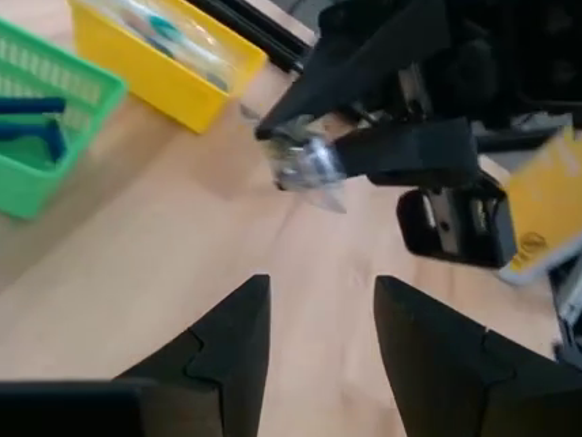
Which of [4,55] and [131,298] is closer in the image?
[131,298]

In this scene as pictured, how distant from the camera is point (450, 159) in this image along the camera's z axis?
176 mm

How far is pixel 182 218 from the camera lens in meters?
0.327

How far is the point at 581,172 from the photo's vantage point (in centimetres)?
42.3

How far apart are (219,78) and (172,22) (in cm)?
6.2

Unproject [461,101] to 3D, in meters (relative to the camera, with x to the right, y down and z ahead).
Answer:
(0.071, -0.049, 0.185)

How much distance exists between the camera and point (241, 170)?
39.6 cm

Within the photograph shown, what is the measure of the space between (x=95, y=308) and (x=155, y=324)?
0.117 ft

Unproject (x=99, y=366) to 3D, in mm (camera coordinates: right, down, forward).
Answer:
(-103, 79, 233)

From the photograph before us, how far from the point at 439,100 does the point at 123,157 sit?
0.243m

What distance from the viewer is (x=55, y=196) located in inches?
11.20

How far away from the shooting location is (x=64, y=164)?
23.2 cm

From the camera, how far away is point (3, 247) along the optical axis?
0.811ft

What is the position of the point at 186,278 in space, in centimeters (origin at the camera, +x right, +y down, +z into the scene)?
(-7.0, 4.0, 29.5)

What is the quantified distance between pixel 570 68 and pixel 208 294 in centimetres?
23.3

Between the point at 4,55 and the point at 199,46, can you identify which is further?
the point at 199,46

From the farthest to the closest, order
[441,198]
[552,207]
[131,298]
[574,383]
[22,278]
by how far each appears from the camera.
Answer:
[552,207]
[131,298]
[22,278]
[441,198]
[574,383]

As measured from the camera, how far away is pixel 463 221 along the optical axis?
0.210 m

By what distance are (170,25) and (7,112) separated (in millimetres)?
162

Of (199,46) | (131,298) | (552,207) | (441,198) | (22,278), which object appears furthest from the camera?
(552,207)

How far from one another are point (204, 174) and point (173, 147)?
3.6 cm

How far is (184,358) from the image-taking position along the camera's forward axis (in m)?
0.066

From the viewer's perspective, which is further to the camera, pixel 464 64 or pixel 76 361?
pixel 76 361
